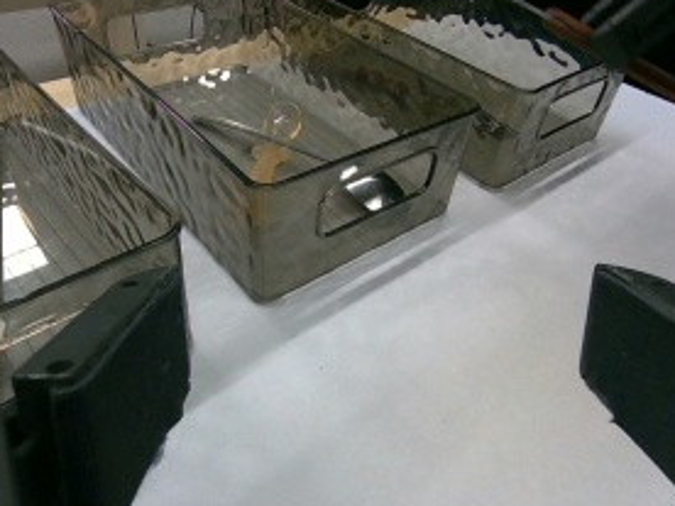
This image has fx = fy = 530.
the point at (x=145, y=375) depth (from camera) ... 7.8 centimetres.
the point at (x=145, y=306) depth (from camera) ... 7.9 centimetres.
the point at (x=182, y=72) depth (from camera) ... 45.2 centimetres.
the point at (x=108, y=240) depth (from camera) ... 28.9 centimetres.
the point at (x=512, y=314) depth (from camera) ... 28.9 centimetres.
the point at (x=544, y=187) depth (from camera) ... 38.5 centimetres.
